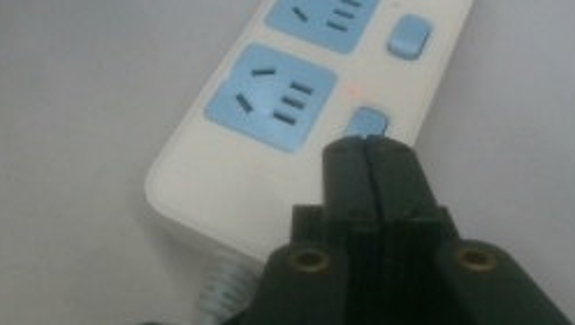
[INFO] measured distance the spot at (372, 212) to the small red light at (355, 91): 9 cm.
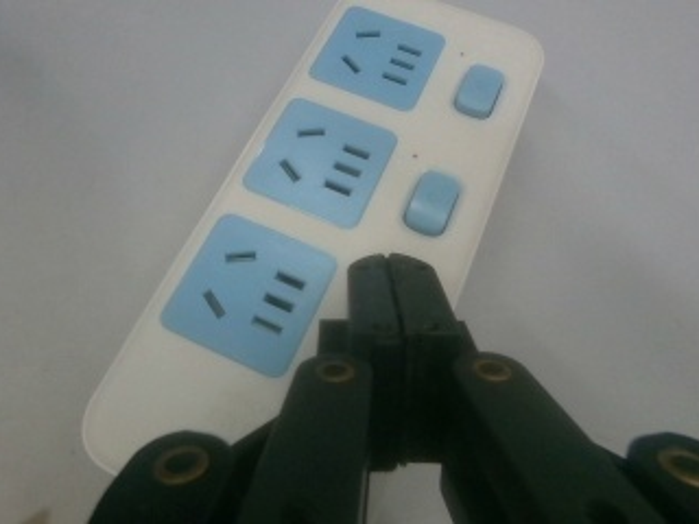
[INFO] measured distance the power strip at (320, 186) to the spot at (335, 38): 5 cm.
